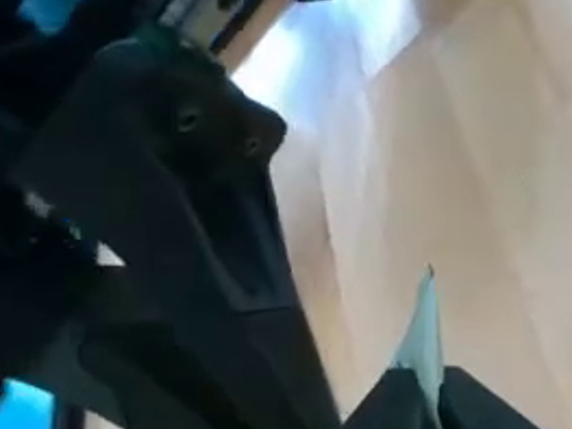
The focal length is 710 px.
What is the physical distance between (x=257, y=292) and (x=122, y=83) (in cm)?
4.3

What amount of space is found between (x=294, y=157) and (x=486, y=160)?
0.171 metres

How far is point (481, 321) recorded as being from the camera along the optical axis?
0.281 m

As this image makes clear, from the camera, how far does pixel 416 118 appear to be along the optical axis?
373 millimetres

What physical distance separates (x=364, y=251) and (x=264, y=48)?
26.1 cm

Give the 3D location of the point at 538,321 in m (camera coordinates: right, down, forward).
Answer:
(0.096, 0.040, 0.258)

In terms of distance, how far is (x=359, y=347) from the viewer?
0.338 meters

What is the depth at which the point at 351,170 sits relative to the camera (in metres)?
0.405

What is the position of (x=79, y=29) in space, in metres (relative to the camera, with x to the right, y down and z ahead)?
(-0.038, -0.034, 0.140)

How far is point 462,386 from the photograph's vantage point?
9.7 centimetres

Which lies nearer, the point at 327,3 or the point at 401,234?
the point at 401,234

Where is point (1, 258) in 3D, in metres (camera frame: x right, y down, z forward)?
(-0.056, 0.009, 0.145)

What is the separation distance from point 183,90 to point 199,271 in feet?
0.104

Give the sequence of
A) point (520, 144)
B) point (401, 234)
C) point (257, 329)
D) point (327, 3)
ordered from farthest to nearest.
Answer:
point (327, 3) → point (401, 234) → point (520, 144) → point (257, 329)

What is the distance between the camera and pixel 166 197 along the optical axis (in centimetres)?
12.3

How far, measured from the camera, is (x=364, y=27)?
45.3 centimetres

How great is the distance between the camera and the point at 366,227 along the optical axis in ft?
1.222

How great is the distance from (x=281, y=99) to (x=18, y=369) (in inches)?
15.52

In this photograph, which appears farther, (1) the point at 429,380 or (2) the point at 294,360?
(2) the point at 294,360

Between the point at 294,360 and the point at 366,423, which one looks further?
the point at 294,360

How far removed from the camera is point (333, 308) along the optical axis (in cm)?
36.6

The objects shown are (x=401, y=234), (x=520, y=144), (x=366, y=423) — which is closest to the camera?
(x=366, y=423)

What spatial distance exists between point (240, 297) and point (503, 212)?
0.196 m
